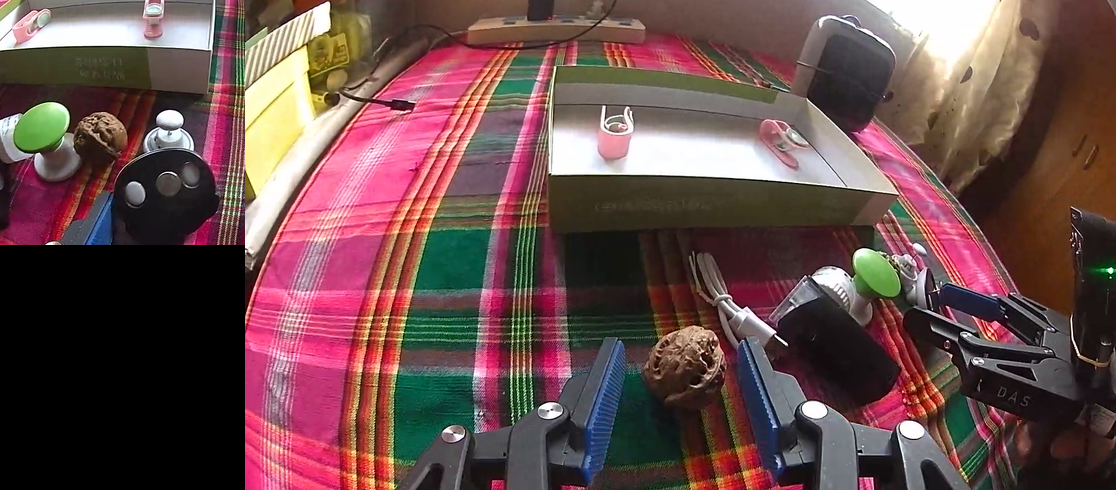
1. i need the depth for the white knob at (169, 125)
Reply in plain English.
From the lens, the white knob at (169, 125) is about 11.8 cm away.
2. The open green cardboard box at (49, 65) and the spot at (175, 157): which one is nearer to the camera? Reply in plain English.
Between the open green cardboard box at (49, 65) and the spot at (175, 157), the lens is nearest to the spot at (175, 157).
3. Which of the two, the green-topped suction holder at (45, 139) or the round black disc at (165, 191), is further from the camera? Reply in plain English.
Between the green-topped suction holder at (45, 139) and the round black disc at (165, 191), the one lying at greater depth is the green-topped suction holder.
